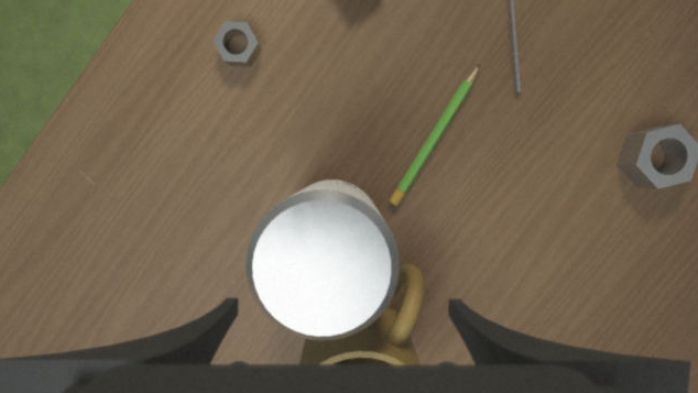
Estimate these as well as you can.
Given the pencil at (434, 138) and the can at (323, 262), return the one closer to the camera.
the can
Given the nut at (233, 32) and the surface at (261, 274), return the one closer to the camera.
the surface at (261, 274)
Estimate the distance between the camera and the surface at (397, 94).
28.7 cm
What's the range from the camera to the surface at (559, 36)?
28.4 cm
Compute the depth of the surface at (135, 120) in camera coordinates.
28.8 cm
